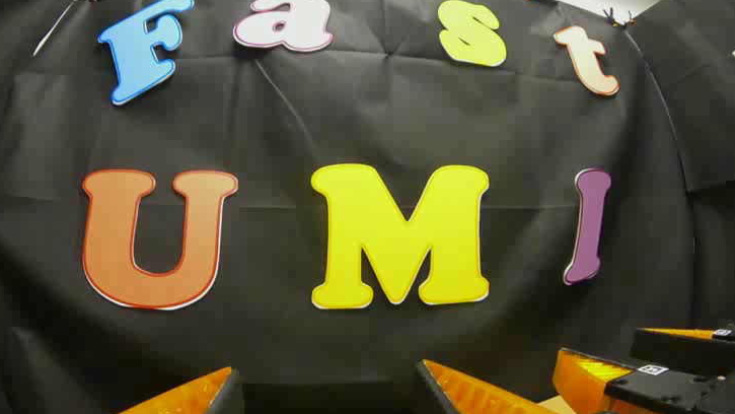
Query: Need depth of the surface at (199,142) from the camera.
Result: 0.528 m
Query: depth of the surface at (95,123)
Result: 0.483 m
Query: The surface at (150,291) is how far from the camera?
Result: 0.428 m
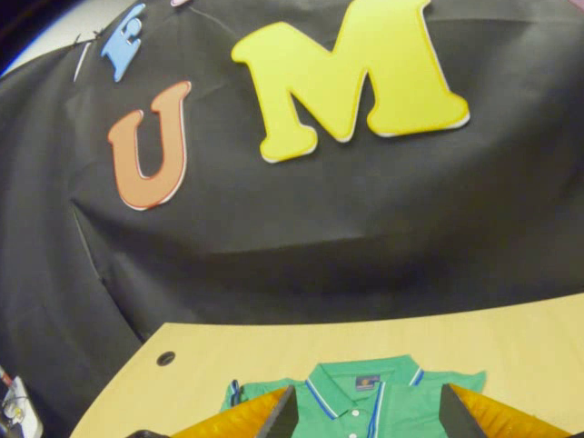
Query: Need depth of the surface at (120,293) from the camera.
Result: 0.877 m
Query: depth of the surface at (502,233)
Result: 0.396 m
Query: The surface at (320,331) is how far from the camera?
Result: 0.519 m
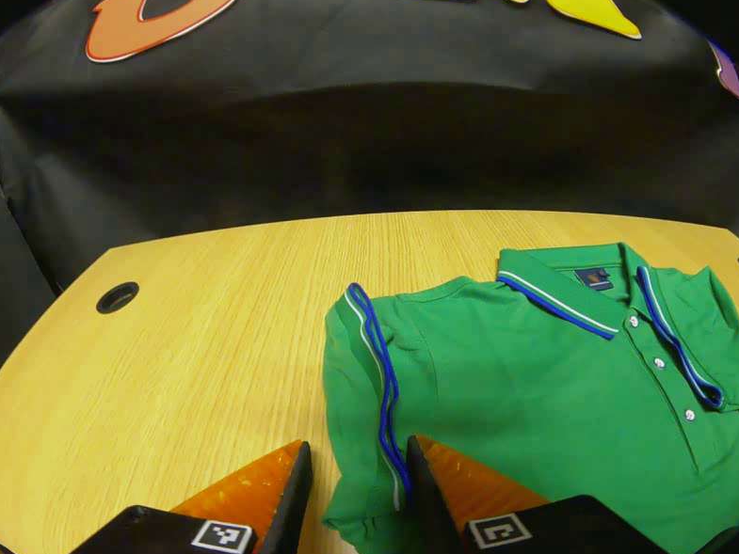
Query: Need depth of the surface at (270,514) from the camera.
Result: 0.063 m
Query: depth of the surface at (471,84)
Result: 0.240 m
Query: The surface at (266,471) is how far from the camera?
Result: 0.087 m
